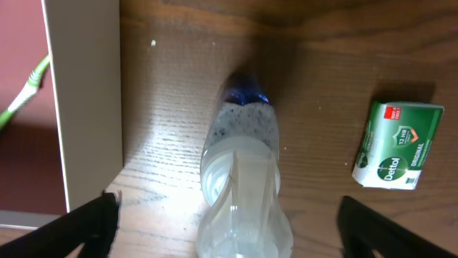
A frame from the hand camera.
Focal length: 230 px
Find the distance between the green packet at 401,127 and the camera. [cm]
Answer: Estimated at 20.8 centimetres.
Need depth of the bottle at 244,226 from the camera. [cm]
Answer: Depth: 7.4 centimetres.
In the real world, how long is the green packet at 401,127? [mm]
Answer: Around 86 millimetres, longest side.
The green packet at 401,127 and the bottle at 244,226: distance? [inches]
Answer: ~8.1 inches
